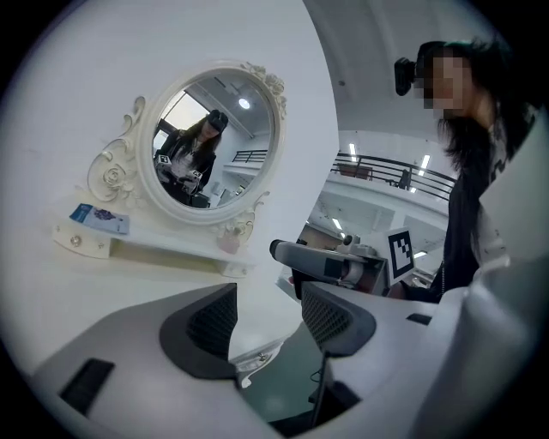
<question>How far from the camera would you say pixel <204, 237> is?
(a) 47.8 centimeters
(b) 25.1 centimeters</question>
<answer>a</answer>
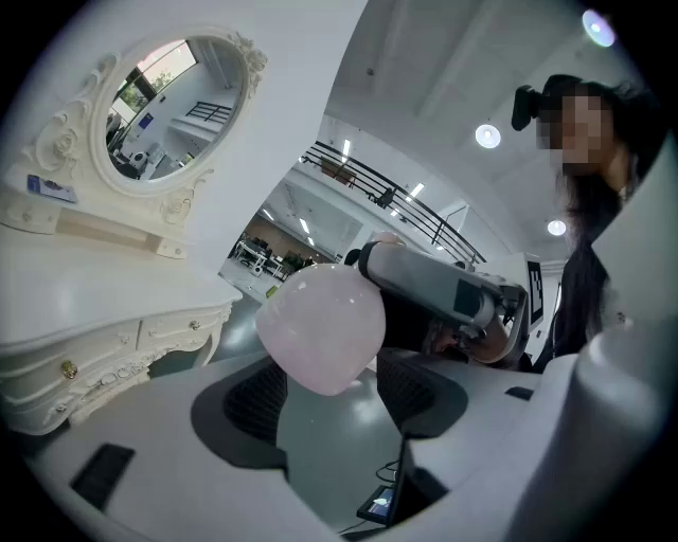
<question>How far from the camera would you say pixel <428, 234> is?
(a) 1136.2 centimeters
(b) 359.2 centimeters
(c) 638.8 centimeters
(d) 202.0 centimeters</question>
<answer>b</answer>
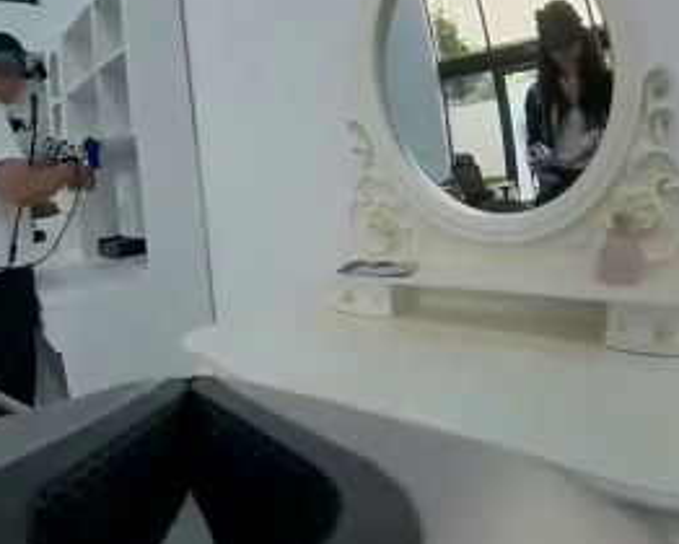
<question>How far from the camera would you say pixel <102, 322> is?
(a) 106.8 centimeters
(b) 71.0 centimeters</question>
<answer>a</answer>
